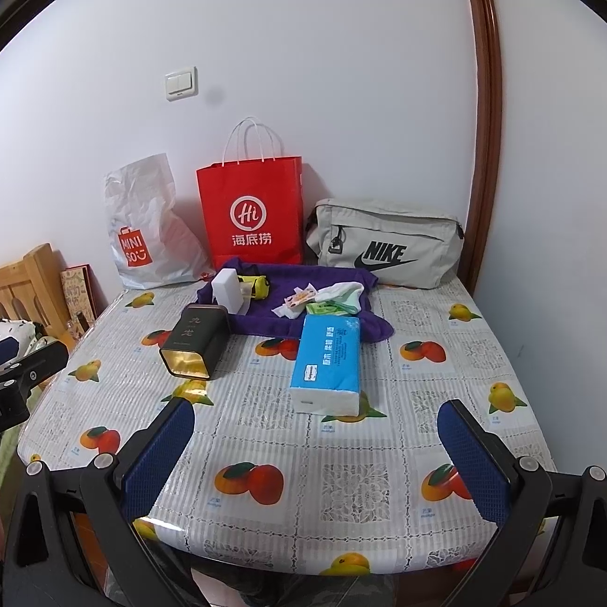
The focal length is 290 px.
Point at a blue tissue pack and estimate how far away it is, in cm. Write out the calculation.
Position in the image: (324, 384)
Endpoints: (294, 364), (358, 365)
Size in pixels = √((358 − 294)² + (365 − 364)²) = 64 px
Real size ≈ 8.5 cm
Depth = focal length × real size ÷ size in pixels = 290 × 8.5 ÷ 64 = 38.5 cm
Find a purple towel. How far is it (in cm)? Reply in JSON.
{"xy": [259, 321], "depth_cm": 49.5}
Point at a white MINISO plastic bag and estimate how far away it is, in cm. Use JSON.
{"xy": [156, 249], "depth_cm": 56.8}
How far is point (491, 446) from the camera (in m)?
0.074
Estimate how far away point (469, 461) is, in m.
0.080
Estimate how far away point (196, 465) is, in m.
0.307
